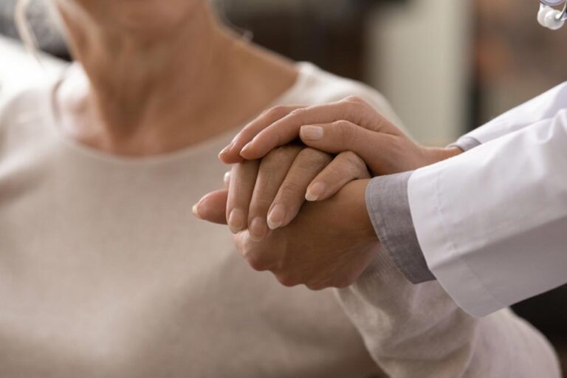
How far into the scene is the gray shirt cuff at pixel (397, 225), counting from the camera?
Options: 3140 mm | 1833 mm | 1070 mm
1070 mm
